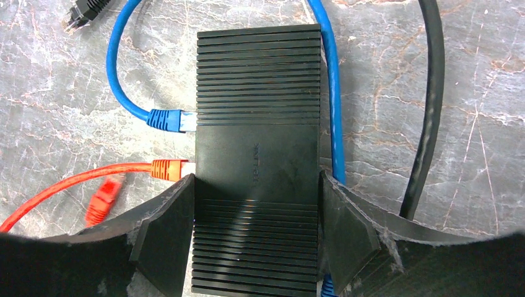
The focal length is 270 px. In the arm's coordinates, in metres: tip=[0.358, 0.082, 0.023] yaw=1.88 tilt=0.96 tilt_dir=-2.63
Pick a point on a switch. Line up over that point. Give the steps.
Switch: pixel (257, 93)
Going straight down, the gripper lands at: (258, 179)
Error right in the picture ≈ 0.004 m
Error up in the picture ≈ 0.045 m
Picture right, in the arm's axes = (cos(yaw), sin(yaw)) = (cos(1.88), sin(1.88)) = (-0.304, 0.953)
Picture up, in the arm's axes = (-sin(yaw), cos(yaw)) = (-0.953, -0.304)
Move = error right × picture right + error up × picture up = 0.004 × (-0.304, 0.953) + 0.045 × (-0.953, -0.304) = (-0.044, -0.010) m
Goal = tip + move = (0.358, 0.082) + (-0.044, -0.010) = (0.314, 0.072) m
Distance to move = √((-0.044)² + (-0.010)²) = 0.045 m
Lined up already (within 0.02 m)? 0.045 ≥ 0.02, so no
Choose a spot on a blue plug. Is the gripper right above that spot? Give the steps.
Blue plug: pixel (167, 119)
Going straight down, the gripper lands at: (258, 179)
Error right in the picture ≈ -0.053 m
Error up in the picture ≈ 0.035 m
Picture right, in the arm's axes = (cos(yaw), sin(yaw)) = (cos(1.88), sin(1.88)) = (-0.304, 0.953)
Picture up, in the arm's axes = (-sin(yaw), cos(yaw)) = (-0.953, -0.304)
Move = error right × picture right + error up × picture up = -0.053 × (-0.304, 0.953) + 0.035 × (-0.953, -0.304) = (-0.017, -0.061) m
Goal = tip + move = (0.358, 0.082) + (-0.017, -0.061) = (0.341, 0.021) m
Distance to move = √((-0.017)² + (-0.061)²) = 0.063 m
Lined up (within 0.02 m)? 0.063 ≥ 0.02, so no
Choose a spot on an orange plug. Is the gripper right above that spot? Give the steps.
Orange plug: pixel (168, 169)
Going straight down, the gripper lands at: (258, 179)
Error right in the picture ≈ -0.053 m
Error up in the picture ≈ 0.005 m
Picture right, in the arm's axes = (cos(yaw), sin(yaw)) = (cos(1.88), sin(1.88)) = (-0.304, 0.953)
Picture up, in the arm's axes = (-sin(yaw), cos(yaw)) = (-0.953, -0.304)
Move = error right × picture right + error up × picture up = -0.053 × (-0.304, 0.953) + 0.005 × (-0.953, -0.304) = (0.011, -0.052) m
Goal = tip + move = (0.358, 0.082) + (0.011, -0.052) = (0.369, 0.030) m
Distance to move = √(0.011² + (-0.052)²) = 0.053 m
Lined up (within 0.02 m)? 0.053 ≥ 0.02, so no
